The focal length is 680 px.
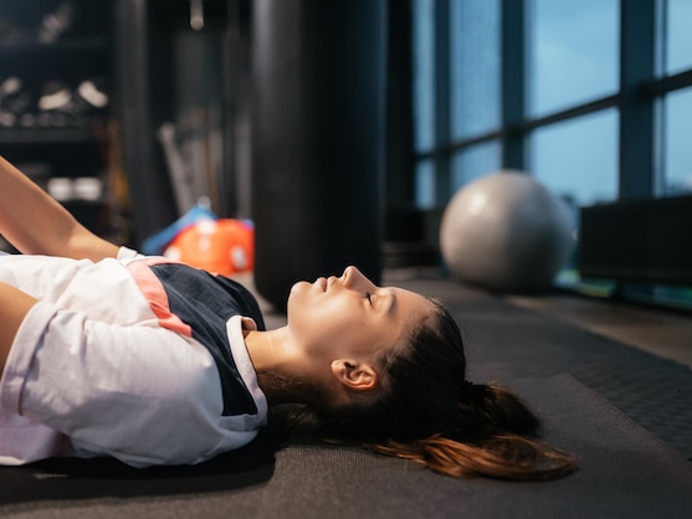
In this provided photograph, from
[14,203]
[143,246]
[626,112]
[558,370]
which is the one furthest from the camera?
[143,246]

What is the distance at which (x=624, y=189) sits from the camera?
297 centimetres

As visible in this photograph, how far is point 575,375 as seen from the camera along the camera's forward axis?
164 centimetres

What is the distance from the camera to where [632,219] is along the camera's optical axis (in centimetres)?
279

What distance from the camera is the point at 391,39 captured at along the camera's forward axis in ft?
19.0

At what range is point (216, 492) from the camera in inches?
35.9

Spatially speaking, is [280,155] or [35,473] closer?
[35,473]

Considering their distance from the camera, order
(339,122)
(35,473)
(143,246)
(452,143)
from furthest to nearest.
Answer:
(452,143), (143,246), (339,122), (35,473)

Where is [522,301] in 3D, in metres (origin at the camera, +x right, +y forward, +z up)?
(0.84, 3.22, -0.20)

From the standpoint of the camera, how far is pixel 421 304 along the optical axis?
108 centimetres

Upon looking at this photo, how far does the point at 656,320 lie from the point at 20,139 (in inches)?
166

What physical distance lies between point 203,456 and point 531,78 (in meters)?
3.64

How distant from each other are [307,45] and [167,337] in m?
1.61

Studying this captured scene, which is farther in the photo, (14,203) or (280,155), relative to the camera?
(280,155)

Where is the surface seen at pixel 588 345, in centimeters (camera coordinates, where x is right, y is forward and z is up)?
(72, 201, -26)

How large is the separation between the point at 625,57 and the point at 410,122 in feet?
9.68

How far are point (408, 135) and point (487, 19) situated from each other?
4.59 feet

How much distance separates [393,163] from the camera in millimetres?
5847

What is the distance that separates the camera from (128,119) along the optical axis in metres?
4.51

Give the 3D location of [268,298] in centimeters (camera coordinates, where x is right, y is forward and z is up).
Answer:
(-28, 243, -14)

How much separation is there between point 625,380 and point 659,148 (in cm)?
175

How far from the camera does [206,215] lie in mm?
4143

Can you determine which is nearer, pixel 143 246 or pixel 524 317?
pixel 524 317
